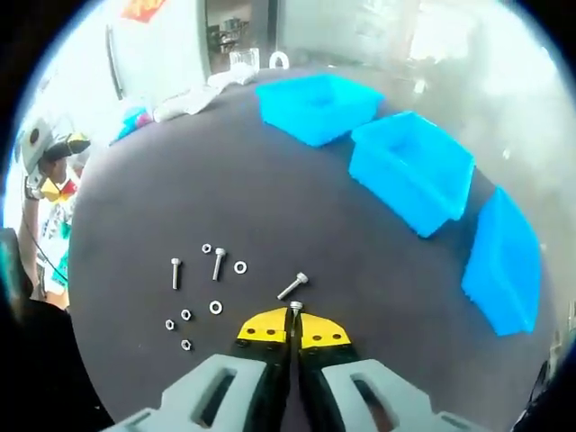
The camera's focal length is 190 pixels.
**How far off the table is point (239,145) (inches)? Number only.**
0.0

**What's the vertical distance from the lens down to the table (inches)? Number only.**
5.3

